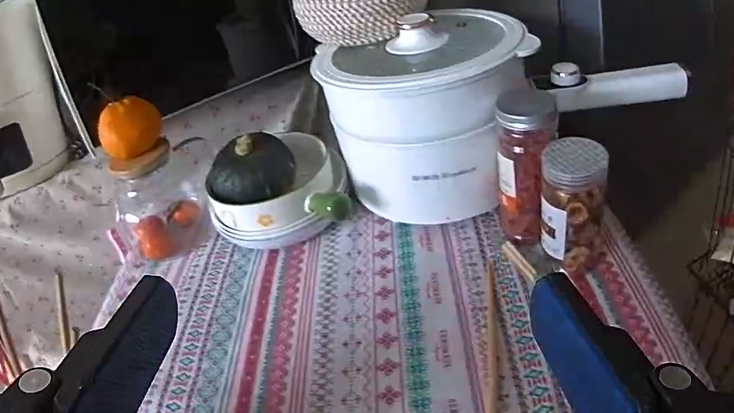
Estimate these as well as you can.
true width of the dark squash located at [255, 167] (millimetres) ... 97
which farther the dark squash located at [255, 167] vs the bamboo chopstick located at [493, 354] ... dark squash
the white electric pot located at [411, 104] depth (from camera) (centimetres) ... 43.0
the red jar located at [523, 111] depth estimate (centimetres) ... 39.9
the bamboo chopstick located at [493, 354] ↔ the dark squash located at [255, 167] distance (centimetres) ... 31.3
